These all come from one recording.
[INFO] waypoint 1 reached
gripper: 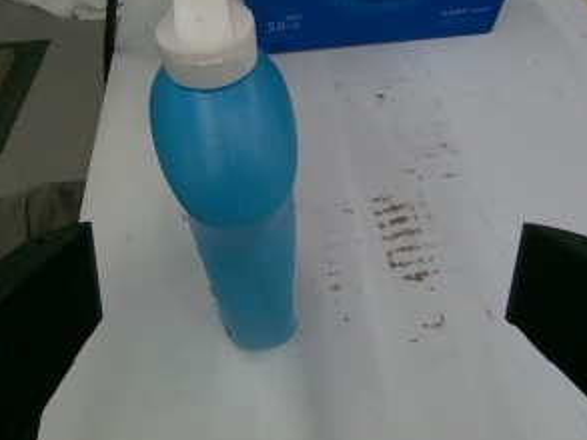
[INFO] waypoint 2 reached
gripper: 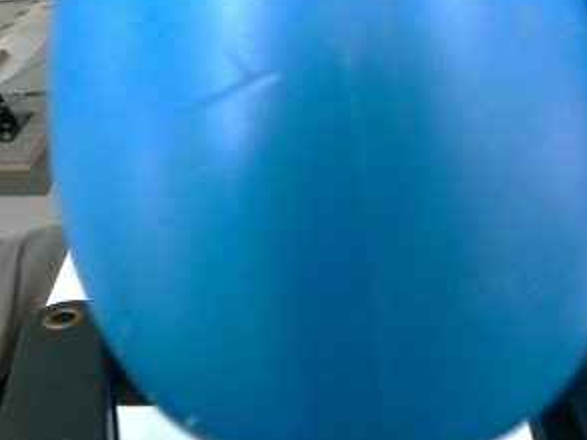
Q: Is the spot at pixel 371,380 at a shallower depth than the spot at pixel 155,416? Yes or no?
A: Yes
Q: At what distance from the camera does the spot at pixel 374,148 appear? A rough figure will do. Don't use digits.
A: Two inches
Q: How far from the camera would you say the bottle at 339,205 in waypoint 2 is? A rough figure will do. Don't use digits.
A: Two inches
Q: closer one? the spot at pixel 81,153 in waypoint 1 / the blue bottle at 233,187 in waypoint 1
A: The blue bottle at 233,187 in waypoint 1
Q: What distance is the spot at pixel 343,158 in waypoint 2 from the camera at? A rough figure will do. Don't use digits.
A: Two inches
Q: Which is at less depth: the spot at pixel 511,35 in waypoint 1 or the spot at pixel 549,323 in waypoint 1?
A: The spot at pixel 549,323 in waypoint 1
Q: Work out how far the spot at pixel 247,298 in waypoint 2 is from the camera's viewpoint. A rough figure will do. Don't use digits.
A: Two inches
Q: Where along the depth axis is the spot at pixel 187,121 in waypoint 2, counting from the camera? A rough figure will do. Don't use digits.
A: Two inches
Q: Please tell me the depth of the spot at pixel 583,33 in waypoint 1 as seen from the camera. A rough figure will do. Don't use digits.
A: Seventeen inches
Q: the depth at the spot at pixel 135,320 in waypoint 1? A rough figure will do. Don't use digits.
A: Eleven inches
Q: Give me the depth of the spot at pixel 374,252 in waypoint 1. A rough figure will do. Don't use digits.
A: Twelve inches
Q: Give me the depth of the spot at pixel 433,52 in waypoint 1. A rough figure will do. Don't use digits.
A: Seventeen inches
